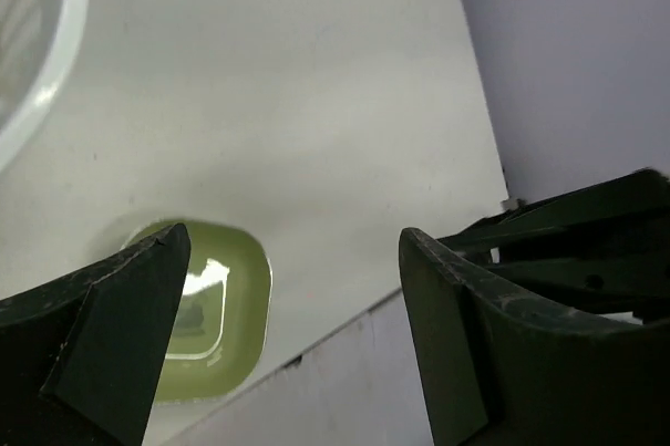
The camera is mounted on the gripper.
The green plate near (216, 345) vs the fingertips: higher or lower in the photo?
lower
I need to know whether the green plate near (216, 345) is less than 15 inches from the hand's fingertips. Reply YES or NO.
YES
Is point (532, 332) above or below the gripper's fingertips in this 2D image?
below
